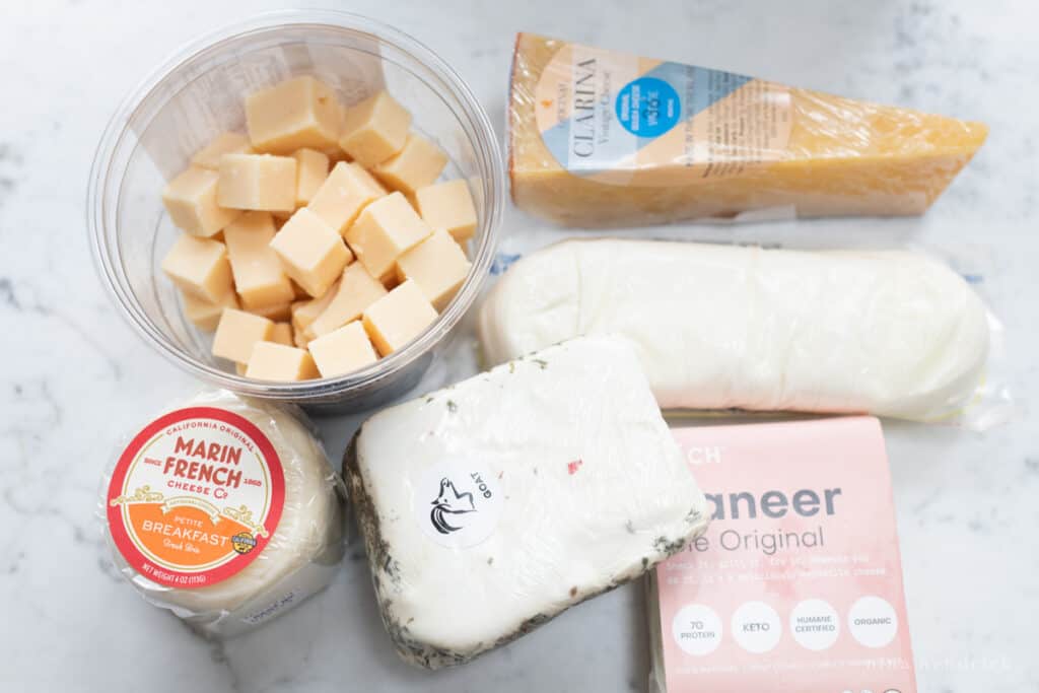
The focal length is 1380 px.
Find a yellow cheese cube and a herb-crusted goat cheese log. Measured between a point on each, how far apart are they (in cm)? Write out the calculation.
Yellow cheese cube: pixel (293, 117), depth ~ 41.4 cm
Herb-crusted goat cheese log: pixel (518, 499), depth ~ 38.5 cm
Difference in the image plane ~ 13.1 cm
Depth difference = 41.4 - 38.5 = 2.9 cm
Straight-line distance = sqrt(difference in the image plane**2 + depth difference**2) = sqrt(13.1**2 + 2.9**2) = 13.4 cm
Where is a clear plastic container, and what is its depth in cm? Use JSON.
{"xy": [215, 111], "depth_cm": 42.8}
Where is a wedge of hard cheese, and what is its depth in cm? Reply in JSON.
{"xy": [708, 141], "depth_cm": 43.4}
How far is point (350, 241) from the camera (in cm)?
41.1
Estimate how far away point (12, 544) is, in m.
0.433
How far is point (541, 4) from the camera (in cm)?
46.3
